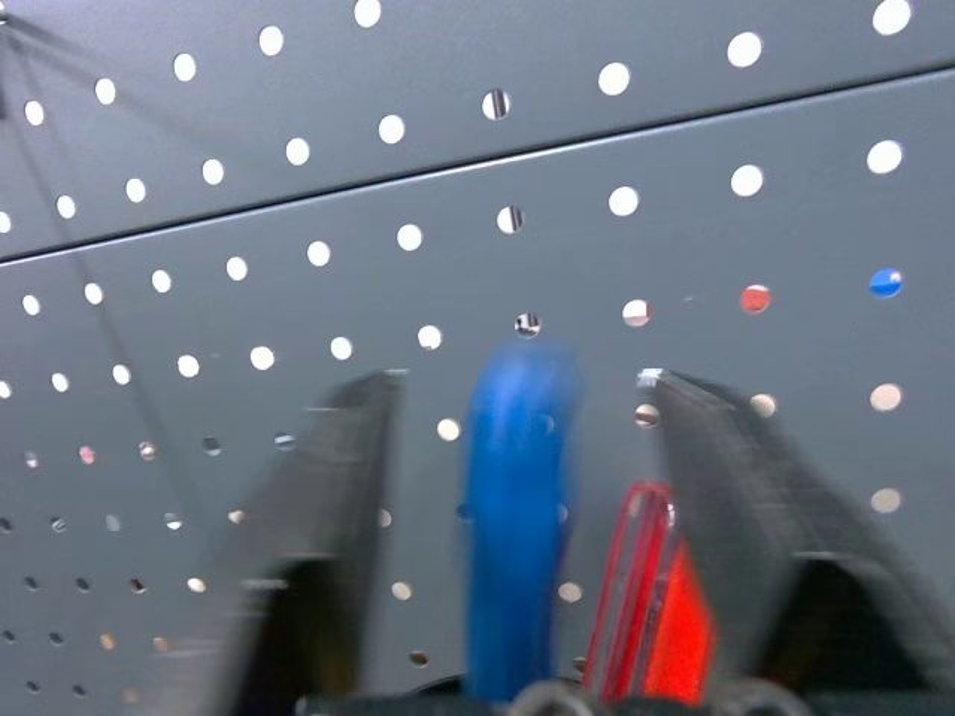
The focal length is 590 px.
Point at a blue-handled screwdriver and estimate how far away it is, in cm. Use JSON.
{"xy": [517, 521], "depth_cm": 9.8}
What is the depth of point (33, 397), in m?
0.202
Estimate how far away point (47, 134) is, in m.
0.175
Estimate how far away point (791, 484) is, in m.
0.070
